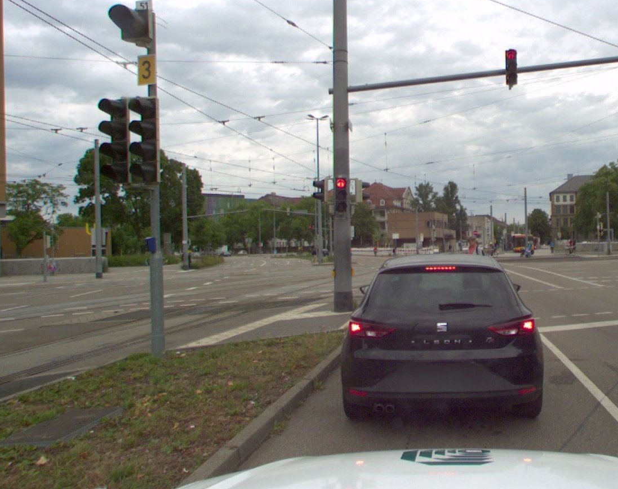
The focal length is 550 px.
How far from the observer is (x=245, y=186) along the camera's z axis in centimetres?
3523

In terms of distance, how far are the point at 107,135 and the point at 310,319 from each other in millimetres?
5869

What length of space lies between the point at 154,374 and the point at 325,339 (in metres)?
2.49

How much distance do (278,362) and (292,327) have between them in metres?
3.98

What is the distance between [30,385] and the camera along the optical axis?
7.58 metres

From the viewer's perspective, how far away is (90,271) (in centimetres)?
5485

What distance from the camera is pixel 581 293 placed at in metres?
16.4

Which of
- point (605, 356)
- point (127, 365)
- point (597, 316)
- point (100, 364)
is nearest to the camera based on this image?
point (605, 356)

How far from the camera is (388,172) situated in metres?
27.9

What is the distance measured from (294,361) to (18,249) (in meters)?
72.9

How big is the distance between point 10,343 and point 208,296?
9.91 meters

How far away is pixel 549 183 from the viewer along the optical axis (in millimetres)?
33439

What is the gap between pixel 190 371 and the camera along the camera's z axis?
22.9ft

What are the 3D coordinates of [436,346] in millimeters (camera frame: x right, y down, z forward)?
(1008, 774, 4094)

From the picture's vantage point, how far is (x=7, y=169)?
239 ft

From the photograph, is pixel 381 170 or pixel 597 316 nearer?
pixel 597 316

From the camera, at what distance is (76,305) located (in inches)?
801

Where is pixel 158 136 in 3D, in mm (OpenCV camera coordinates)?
(-1770, -1355, 7580)

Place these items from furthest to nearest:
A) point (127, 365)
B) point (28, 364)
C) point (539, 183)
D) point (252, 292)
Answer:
point (539, 183) > point (252, 292) > point (28, 364) > point (127, 365)

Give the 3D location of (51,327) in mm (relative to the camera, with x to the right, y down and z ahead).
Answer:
(-5239, 1768, 13471)

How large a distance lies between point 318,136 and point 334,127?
42.4 m

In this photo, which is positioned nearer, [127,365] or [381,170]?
[127,365]

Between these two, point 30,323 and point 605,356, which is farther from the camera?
point 30,323
